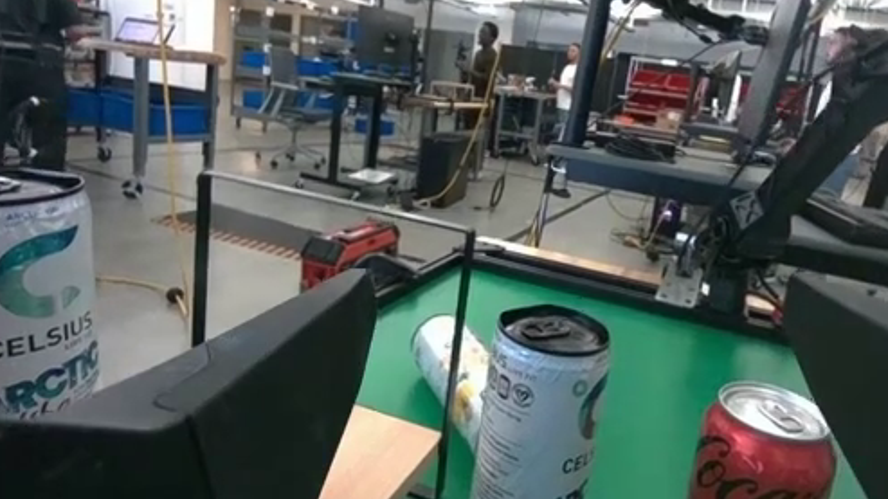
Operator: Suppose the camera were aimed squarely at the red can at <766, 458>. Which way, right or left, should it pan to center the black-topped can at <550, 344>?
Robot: Left.
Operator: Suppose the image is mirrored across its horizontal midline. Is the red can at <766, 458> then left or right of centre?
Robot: Right.
